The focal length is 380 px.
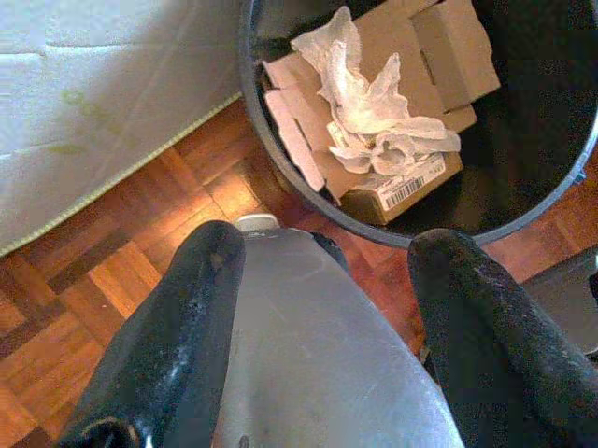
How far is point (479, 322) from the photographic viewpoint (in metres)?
0.07

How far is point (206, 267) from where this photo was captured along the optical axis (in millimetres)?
75

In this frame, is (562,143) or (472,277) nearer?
(472,277)

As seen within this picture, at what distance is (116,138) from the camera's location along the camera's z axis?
0.41 m

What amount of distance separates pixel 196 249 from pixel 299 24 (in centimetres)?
35.0

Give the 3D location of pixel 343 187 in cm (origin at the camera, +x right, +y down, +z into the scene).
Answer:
(4.5, -4.0, 41.8)

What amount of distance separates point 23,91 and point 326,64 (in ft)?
0.84

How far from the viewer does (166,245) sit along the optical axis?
1.872 ft

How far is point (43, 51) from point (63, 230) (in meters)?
0.38

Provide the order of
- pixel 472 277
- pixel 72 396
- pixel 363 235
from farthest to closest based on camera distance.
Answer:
1. pixel 72 396
2. pixel 363 235
3. pixel 472 277

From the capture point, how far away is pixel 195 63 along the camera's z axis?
358 millimetres

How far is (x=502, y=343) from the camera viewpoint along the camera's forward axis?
6.2 centimetres

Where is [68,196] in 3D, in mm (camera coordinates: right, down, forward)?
(-297, -35, 481)

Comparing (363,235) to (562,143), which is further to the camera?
(562,143)

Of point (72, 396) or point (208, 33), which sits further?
point (72, 396)

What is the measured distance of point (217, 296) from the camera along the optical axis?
2.91 inches

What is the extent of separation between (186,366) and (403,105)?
0.39 meters

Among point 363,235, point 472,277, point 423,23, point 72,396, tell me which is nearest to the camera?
point 472,277

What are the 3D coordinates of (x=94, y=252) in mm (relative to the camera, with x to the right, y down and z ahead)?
(-303, 42, 553)

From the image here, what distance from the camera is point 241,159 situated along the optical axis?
580 mm

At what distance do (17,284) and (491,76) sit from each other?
667 mm

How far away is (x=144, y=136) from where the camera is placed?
446mm

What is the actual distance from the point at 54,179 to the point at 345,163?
1.054ft
